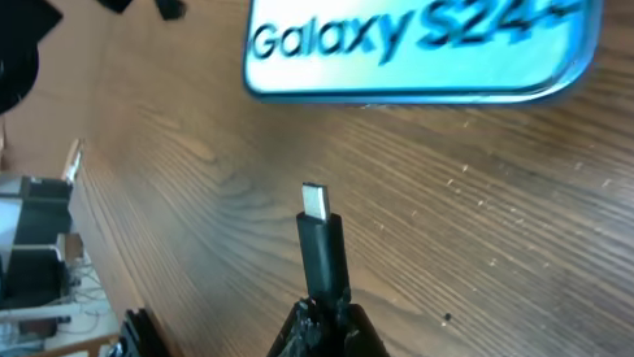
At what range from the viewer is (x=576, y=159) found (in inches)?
6.93

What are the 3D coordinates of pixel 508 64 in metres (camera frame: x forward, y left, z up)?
(0.064, -0.030, 0.018)

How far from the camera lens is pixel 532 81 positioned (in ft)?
0.203

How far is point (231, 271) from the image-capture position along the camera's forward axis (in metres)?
0.366

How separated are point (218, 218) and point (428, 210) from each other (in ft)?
0.728

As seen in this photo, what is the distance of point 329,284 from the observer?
0.303 ft

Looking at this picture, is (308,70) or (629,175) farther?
(629,175)

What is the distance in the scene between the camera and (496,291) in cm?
19.5

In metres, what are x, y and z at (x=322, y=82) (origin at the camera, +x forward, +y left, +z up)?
(0.086, -0.001, 0.020)

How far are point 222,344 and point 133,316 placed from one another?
6.69 inches

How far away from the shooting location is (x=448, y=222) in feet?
0.715

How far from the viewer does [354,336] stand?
0.074 metres

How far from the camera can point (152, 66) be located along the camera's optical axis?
0.563 metres

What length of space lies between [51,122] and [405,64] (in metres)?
0.834

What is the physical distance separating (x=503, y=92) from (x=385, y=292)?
0.196m

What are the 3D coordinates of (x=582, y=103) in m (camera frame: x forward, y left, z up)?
(0.176, -0.116, 0.033)

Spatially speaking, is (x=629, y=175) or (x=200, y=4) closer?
(x=629, y=175)

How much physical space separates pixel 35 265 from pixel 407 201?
4.230m

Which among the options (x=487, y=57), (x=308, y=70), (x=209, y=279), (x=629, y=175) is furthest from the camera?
(x=209, y=279)

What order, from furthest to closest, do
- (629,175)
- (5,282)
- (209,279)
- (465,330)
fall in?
(5,282), (209,279), (465,330), (629,175)

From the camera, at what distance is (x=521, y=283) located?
18.7cm

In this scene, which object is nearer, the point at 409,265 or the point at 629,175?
the point at 629,175

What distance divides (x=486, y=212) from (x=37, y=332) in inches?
155.11
